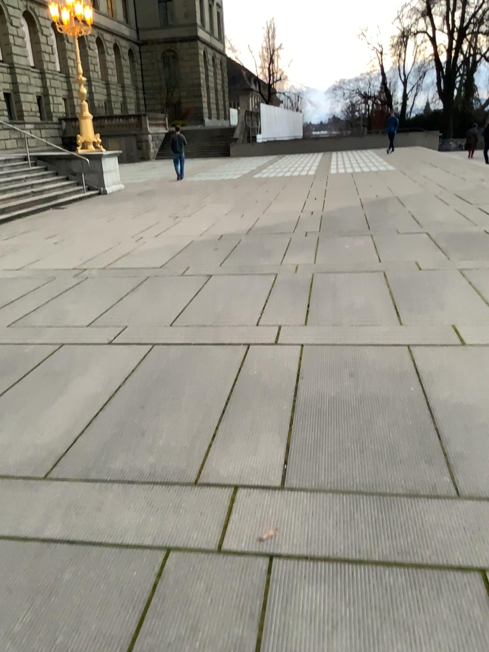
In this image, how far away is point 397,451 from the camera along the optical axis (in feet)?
8.57

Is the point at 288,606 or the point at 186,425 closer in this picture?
the point at 288,606

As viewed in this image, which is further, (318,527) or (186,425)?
(186,425)

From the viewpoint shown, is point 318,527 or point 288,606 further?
point 318,527

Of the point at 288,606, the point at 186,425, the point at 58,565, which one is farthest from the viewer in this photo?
the point at 186,425

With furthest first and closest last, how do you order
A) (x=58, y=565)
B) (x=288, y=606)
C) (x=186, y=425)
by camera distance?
(x=186, y=425) → (x=58, y=565) → (x=288, y=606)

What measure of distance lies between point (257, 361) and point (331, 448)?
115 cm

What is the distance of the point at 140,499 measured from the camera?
7.79 feet

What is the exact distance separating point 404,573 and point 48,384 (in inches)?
99.8

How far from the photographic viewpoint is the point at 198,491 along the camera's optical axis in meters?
2.39

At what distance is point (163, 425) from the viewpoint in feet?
9.71

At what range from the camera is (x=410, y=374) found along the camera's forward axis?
11.1 feet

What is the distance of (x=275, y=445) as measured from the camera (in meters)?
2.70

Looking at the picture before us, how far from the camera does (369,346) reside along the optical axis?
12.6ft

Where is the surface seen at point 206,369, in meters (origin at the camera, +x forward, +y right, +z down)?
(3.64, -0.25, 0.34)

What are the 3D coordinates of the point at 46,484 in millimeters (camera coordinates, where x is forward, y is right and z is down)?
(2521, -922, 771)

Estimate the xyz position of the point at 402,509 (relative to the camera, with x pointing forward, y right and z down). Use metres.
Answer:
(2.21, 0.65, 0.78)

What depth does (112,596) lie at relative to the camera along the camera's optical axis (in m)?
1.86

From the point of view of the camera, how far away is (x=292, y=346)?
12.8ft

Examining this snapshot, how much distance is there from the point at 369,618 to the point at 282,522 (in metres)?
0.53

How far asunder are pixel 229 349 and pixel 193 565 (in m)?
2.08

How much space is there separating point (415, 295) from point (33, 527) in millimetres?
3620

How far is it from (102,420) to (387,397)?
5.38ft
